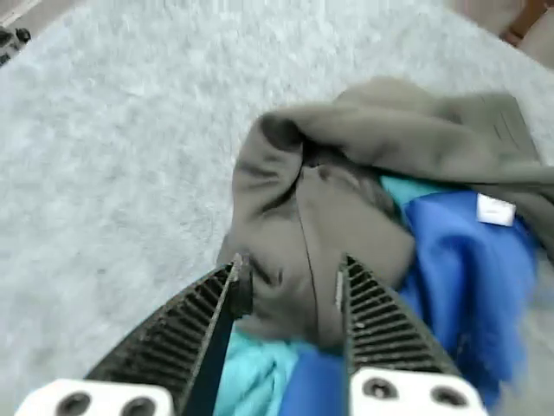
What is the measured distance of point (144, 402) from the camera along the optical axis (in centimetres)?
7.2

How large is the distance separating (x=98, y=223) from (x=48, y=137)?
0.069m

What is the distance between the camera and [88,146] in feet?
0.817

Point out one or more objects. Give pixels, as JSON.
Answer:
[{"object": "olive shirt", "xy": [347, 174]}, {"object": "blue shirt", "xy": [467, 269]}, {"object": "teal shirt", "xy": [250, 373]}]

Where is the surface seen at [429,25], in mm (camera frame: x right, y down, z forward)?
(106, -114, 256)

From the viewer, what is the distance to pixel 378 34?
0.261 metres

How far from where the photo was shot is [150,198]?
0.776 ft

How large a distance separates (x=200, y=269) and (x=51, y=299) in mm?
85

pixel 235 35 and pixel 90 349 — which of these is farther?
pixel 235 35

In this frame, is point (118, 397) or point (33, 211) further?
point (33, 211)

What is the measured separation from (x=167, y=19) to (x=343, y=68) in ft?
0.414

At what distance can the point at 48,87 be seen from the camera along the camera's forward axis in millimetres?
264

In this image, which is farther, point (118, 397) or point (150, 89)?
point (150, 89)

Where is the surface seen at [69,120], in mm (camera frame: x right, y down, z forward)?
(-127, -53, 255)

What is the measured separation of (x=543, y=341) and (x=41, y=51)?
0.351m

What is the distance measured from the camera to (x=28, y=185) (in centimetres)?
24.4

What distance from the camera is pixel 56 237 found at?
0.230 meters

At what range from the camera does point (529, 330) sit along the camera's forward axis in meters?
0.199
